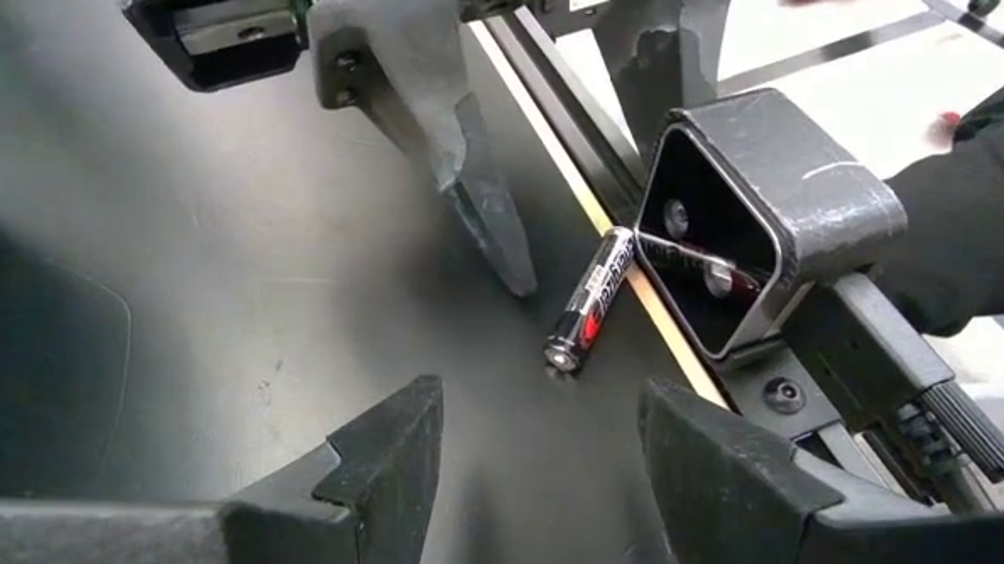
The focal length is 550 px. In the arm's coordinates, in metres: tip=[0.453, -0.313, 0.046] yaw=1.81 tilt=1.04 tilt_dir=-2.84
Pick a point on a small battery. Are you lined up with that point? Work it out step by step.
Small battery: pixel (573, 336)
Where the gripper would land, going straight down: (549, 473)
Offset right in the picture: about 0.008 m
Offset up in the picture: about 0.028 m
Picture right, in the arm's axes = (cos(yaw), sin(yaw)) = (cos(1.81), sin(1.81)) = (-0.237, 0.972)
Picture up, in the arm's axes = (-sin(yaw), cos(yaw)) = (-0.972, -0.237)
Move = offset right * picture right + offset up * picture up = 0.008 * (-0.237, 0.972) + 0.028 * (-0.972, -0.237) = (-0.029, 0.001) m
Target = tip + move = (0.453, -0.313) + (-0.029, 0.001) = (0.424, -0.312) m
Distance to move = sqrt((-0.029)^2 + 0.001^2) = 0.029 m
Lined up (within 0.02 m)? 0.029 >= 0.02, so no
